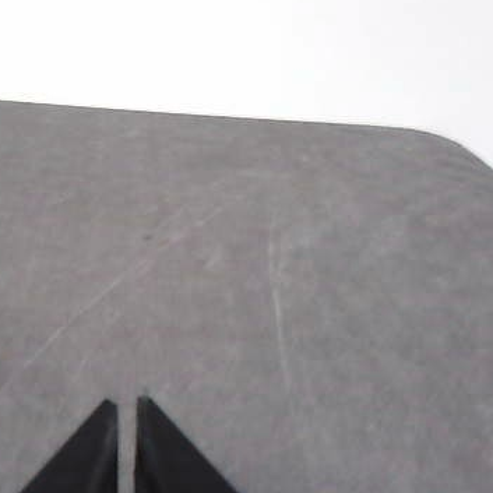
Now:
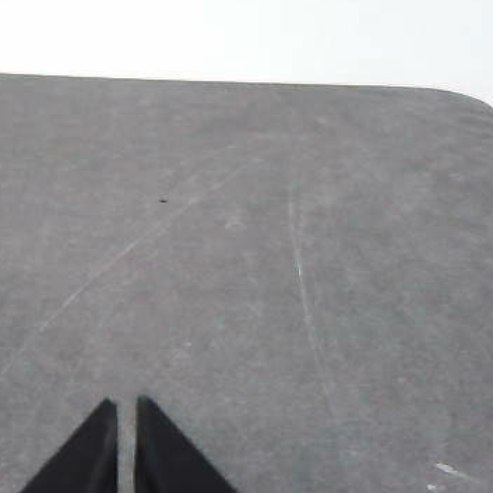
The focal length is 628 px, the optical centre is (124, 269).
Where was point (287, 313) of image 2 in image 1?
[264, 355]
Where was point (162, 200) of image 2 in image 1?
[146, 237]
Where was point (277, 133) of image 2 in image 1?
[259, 170]
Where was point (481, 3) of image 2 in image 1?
[458, 49]
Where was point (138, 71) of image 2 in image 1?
[127, 103]
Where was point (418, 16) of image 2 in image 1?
[398, 60]
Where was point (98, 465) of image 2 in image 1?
on the gripper
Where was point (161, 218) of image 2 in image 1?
[145, 255]
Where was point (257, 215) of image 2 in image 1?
[238, 254]
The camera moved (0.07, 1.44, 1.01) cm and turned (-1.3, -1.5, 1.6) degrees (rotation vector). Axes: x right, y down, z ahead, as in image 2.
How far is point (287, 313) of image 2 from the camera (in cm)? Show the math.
Match in image 1: (264, 355)
Lens distortion: small
With the camera's turn undone = (264, 355) rotated by (1.3, 1.5, -1.6) degrees = (283, 337)
Shift in y = 337 - 313 = 24 px
Pixels from centre = 337 - 269 = 68 px
Depth = (focal length * move down - pixels from centre * move ahead) / shift = (628 * 1.44 - 68 * 1.01) / 24 = (904.32 - 68.68) / 24 = 835.64 / 24 = 34.8 cm
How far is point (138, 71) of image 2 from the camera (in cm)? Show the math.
Match in image 1: (127, 103)
Lens distortion: small
With the camera's turn undone = (127, 103) rotated by (1.3, 1.5, -1.6) degrees = (139, 87)
Shift in y = 87 - 71 = 16 px
Pixels from centre = 87 - 269 = -182 px
Depth = (focal length * move down - pixels from centre * move ahead) / shift = (628 * 1.44 - (-182) * 1.01) / 16 = (904.32 - (-183.82)) / 16 = 1088.14 / 16 = 68.0 cm
